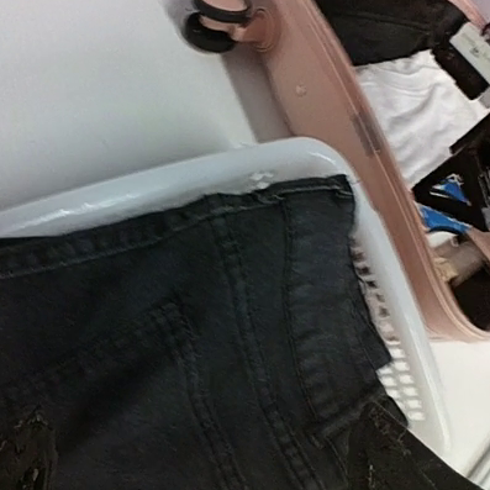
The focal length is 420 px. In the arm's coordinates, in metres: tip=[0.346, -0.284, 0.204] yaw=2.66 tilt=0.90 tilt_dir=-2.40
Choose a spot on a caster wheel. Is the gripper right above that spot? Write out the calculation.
Caster wheel: at (212, 41)
Spot straight below the gripper: (121, 404)
Offset right in the image ≈ 0.078 m
Offset up in the image ≈ 0.305 m
Image right, in the arm's axes = (cos(yaw), sin(yaw)) = (cos(2.66), sin(2.66)) = (-0.886, 0.463)
Image up, in the arm's axes = (-sin(yaw), cos(yaw)) = (-0.463, -0.886)
Move = offset right × image right + offset up × image up = 0.078 × (-0.886, 0.463) + 0.305 × (-0.463, -0.886) = (-0.210, -0.234) m
Target = tip + move = (0.346, -0.284) + (-0.210, -0.234) = (0.136, -0.518) m
Distance to move = √((-0.210)² + (-0.234)²) = 0.314 m
Lined up (within 0.02 m)? 0.314 ≥ 0.02, so no
